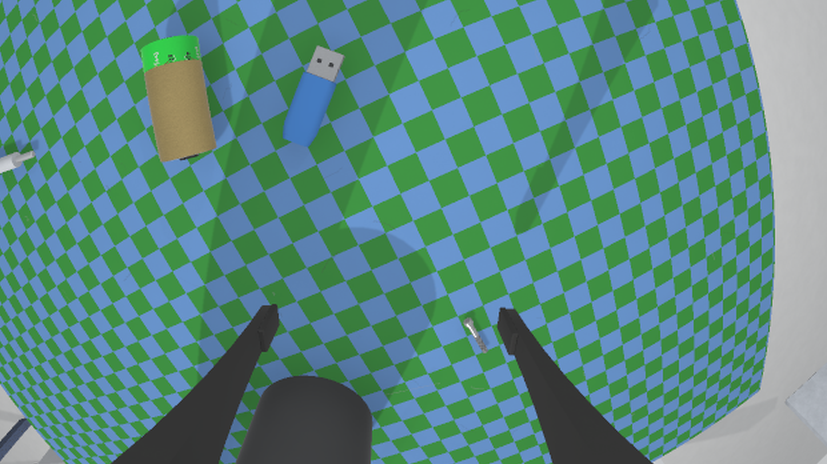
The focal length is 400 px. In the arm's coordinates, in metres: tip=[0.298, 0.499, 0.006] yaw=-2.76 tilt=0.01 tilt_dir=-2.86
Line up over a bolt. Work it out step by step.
Bolt: at (475, 334)
Where the gripper would land: (388, 285)
Error right in the picture: about 0.044 m
Error up in the picture: about -0.025 m
Picture right, in the arm's axes = (cos(yaw), sin(yaw)) = (cos(-2.76), sin(-2.76)) = (-0.928, -0.372)
Picture up, in the arm's axes = (-sin(yaw), cos(yaw)) = (0.372, -0.928)
Move = error right * picture right + error up * picture up = 0.044 * (-0.928, -0.372) + (-0.025) * (0.372, -0.928) = (-0.050, 0.007) m
New position = tip + move = (0.298, 0.499) + (-0.050, 0.007) = (0.248, 0.506) m
Length of the move = sqrt((-0.050)^2 + 0.007^2) = 0.050 m
Lined up to begin with (within 0.02 m)? 0.050 >= 0.02, so no
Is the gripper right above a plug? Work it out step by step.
Plug: at (312, 98)
Where the gripper would land: (388, 285)
Error right in the picture: about -0.032 m
Error up in the picture: about 0.086 m
Picture right, in the arm's axes = (cos(yaw), sin(yaw)) = (cos(-2.76), sin(-2.76)) = (-0.928, -0.372)
Picture up, in the arm's axes = (-sin(yaw), cos(yaw)) = (0.372, -0.928)
Move = error right * picture right + error up * picture up = -0.032 * (-0.928, -0.372) + 0.086 * (0.372, -0.928) = (0.062, -0.068) m
New position = tip + move = (0.298, 0.499) + (0.062, -0.068) = (0.360, 0.431) m
Length of the move = sqrt(0.062^2 + (-0.068)^2) = 0.092 m
Lined up (within 0.02 m)? 0.092 >= 0.02, so no
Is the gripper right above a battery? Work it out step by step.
Battery: at (178, 98)
Where the gripper would land: (388, 285)
Error right in the picture: about -0.085 m
Error up in the picture: about 0.090 m
Picture right, in the arm's axes = (cos(yaw), sin(yaw)) = (cos(-2.76), sin(-2.76)) = (-0.928, -0.372)
Picture up, in the arm's axes = (-sin(yaw), cos(yaw)) = (0.372, -0.928)
Move = error right * picture right + error up * picture up = -0.085 * (-0.928, -0.372) + 0.090 * (0.372, -0.928) = (0.112, -0.052) m
New position = tip + move = (0.298, 0.499) + (0.112, -0.052) = (0.410, 0.447) m
Length of the move = sqrt(0.112^2 + (-0.052)^2) = 0.123 m
Lined up (within 0.02 m)? 0.123 >= 0.02, so no
